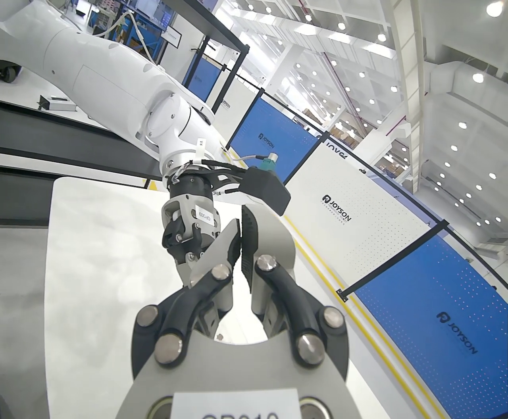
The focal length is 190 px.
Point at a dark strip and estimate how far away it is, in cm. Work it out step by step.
Location: (262, 91)
Endpoints: (225, 148), (263, 88)
Size in pixels = sqrt((263 - 225)**2 + (148 - 88)**2) = 71 px
Real size ~ 70.7 cm
Distance from the camera = focal length * real size / size in pixels = 190 * 70.7 / 71 = 189.2 cm
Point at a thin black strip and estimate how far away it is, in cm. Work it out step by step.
Location: (443, 223)
Endpoints: (340, 296), (448, 223)
Size in pixels = sqrt((448 - 340)**2 + (296 - 223)**2) = 130 px
Real size ~ 98.6 cm
Distance from the camera = focal length * real size / size in pixels = 190 * 98.6 / 130 = 144.1 cm
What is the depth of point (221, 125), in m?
2.15
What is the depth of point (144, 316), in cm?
6.5
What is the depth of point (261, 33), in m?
4.03
